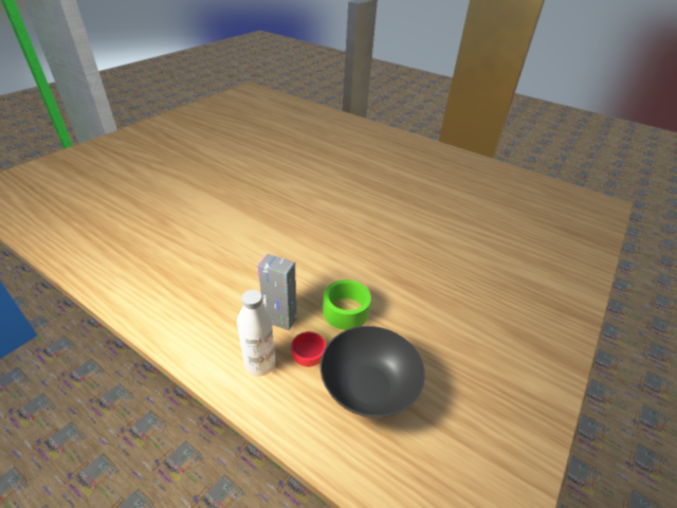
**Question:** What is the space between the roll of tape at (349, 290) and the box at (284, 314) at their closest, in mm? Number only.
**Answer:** 55

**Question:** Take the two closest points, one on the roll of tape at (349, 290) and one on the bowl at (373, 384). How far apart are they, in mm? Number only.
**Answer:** 40

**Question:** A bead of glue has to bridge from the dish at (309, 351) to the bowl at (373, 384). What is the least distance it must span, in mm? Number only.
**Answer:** 19

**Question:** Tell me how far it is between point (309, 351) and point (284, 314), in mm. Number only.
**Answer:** 85

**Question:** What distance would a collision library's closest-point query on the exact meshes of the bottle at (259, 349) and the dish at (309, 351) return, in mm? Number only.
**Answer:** 30

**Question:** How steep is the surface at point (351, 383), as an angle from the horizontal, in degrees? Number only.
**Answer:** 3

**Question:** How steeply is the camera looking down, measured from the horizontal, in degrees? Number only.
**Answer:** 41

